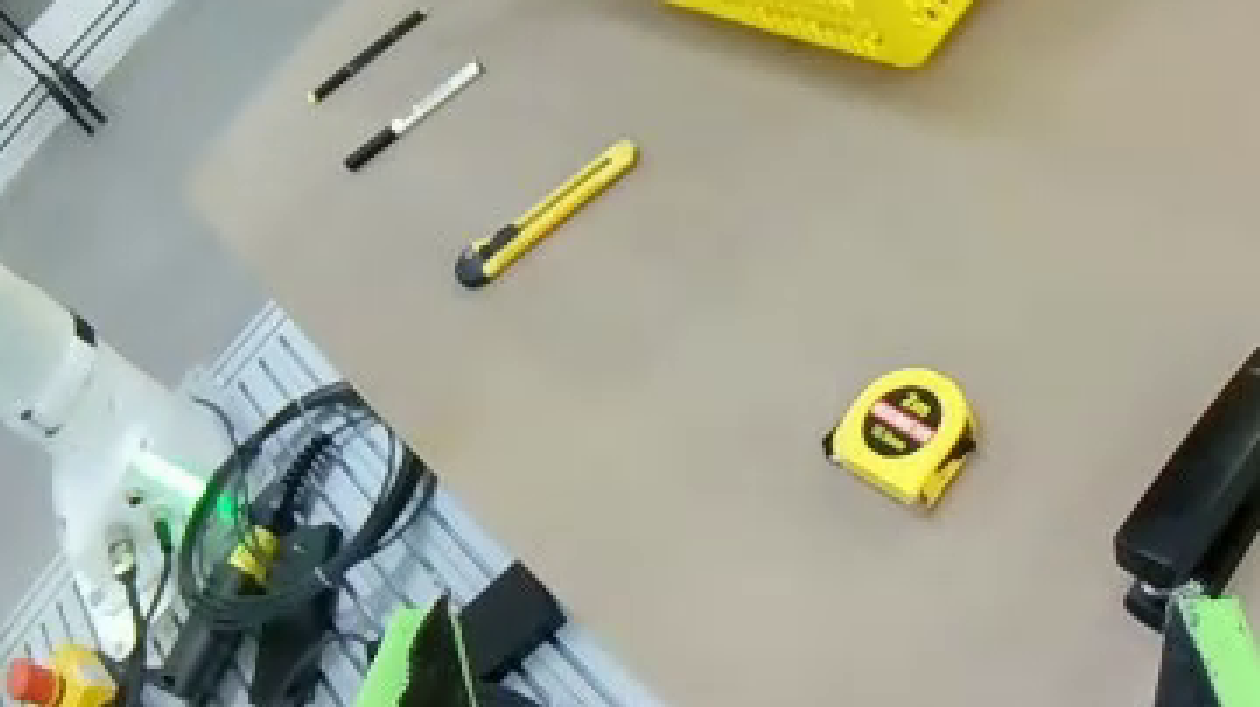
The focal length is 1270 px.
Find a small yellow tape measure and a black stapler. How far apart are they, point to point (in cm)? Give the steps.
Small yellow tape measure: at (904, 439), depth ≈ 56.6 cm
Black stapler: at (1212, 491), depth ≈ 45.8 cm
Difference across the image ≈ 10.9 cm
Depth difference = 56.6 - 45.8 = 10.8 cm
Straight-line distance = √(difference across the image² + depth difference²) = √(10.9² + 10.8²) = 15.3 cm
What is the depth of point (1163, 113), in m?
0.643
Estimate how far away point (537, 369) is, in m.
0.741
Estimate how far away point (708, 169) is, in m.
0.782
